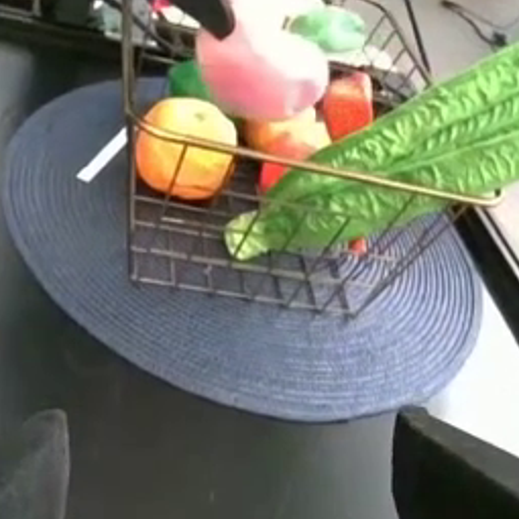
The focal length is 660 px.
Please report the distance between the lens and the red pepper at x=344, y=104. Give it in millimeters. Leave out the unit.
Answer:
389
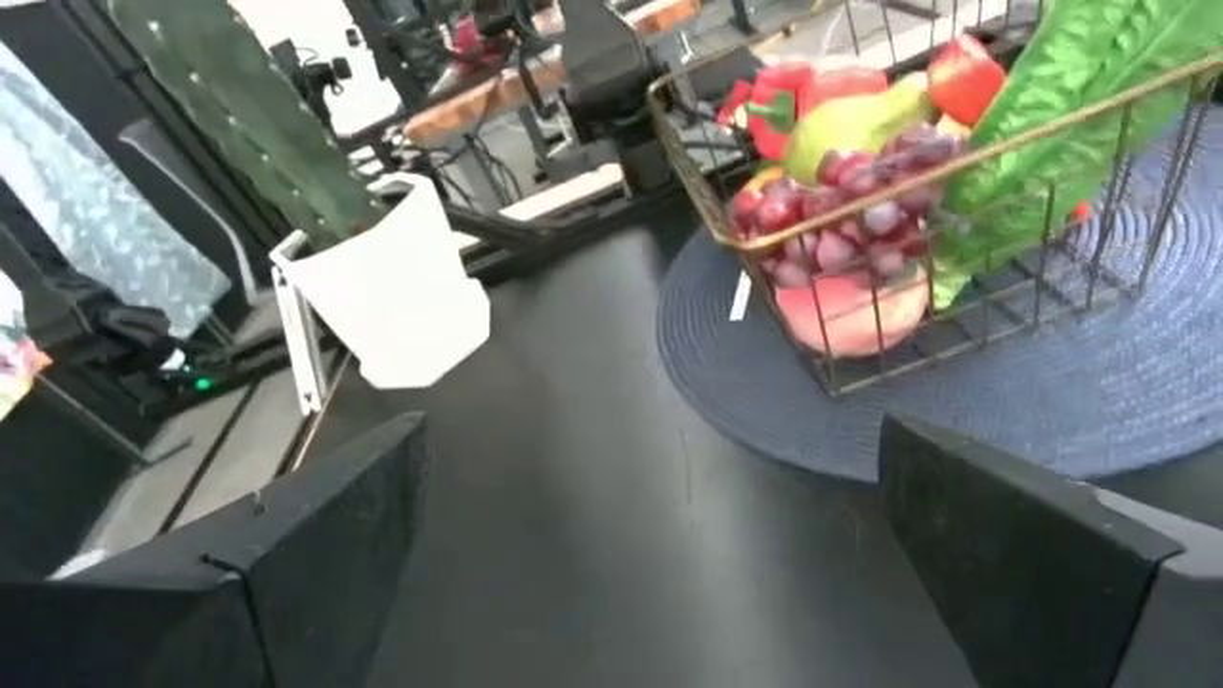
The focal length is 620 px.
Please report the distance between the lens and the green pear. Give it in millimeters. Leave out the unit.
Answer:
313
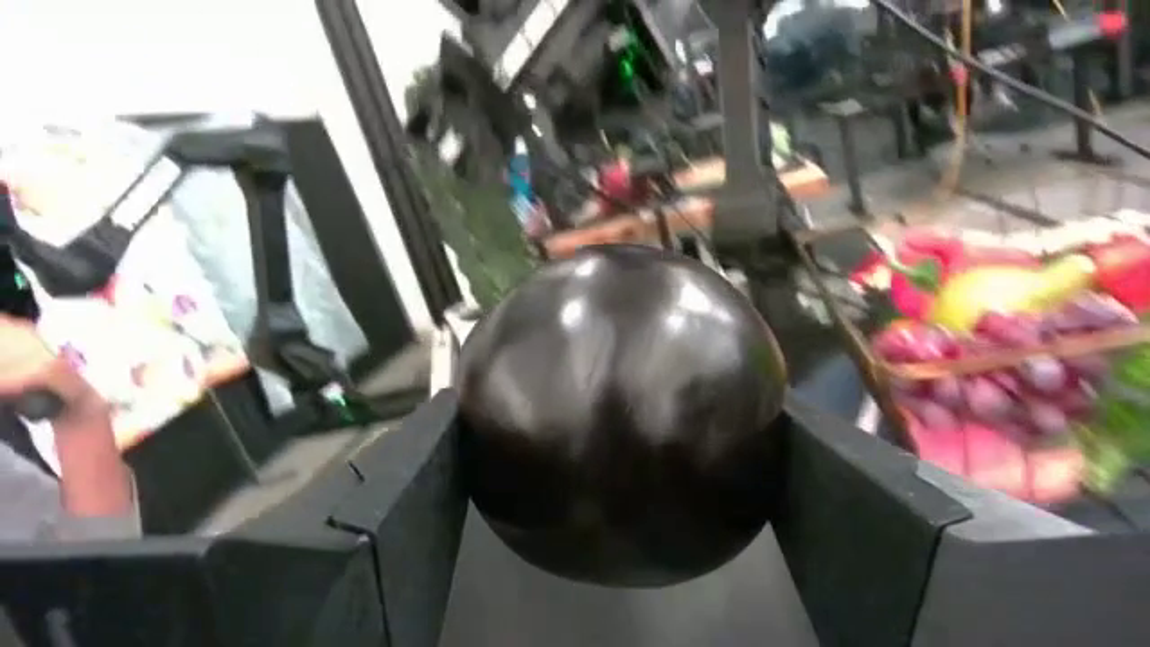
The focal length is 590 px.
Please report the distance between the lens and the dark shiny ball. Give it in millimeters. Leave out the unit.
Answer:
83
